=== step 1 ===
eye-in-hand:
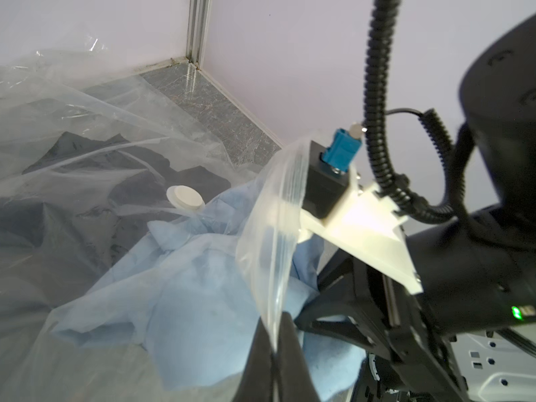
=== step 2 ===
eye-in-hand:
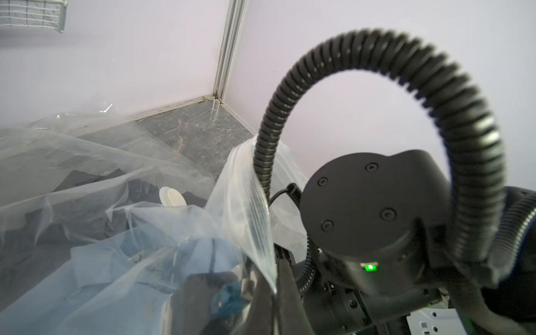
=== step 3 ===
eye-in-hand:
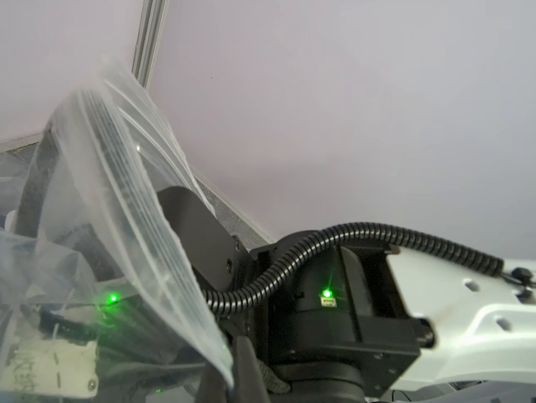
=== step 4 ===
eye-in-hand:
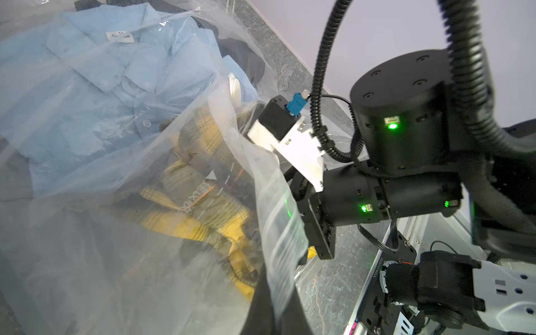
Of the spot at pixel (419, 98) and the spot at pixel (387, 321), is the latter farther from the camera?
yes
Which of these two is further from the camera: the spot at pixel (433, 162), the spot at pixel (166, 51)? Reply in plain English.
Probably the spot at pixel (166, 51).
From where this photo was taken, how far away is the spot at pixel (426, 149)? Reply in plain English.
About 4 in from the camera.
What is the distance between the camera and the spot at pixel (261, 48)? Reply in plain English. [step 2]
About 24 in from the camera.
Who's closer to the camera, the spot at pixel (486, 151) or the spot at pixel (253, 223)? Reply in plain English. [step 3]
The spot at pixel (486, 151) is nearer the lens.
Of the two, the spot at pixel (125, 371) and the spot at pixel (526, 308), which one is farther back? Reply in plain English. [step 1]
The farther one is the spot at pixel (125, 371).
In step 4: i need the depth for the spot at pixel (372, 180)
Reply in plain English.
I'd estimate 6 in.
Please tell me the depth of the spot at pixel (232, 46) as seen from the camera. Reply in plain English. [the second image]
Somewhere near 26 in.
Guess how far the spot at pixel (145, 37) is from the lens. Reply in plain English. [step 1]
It's about 21 in away.
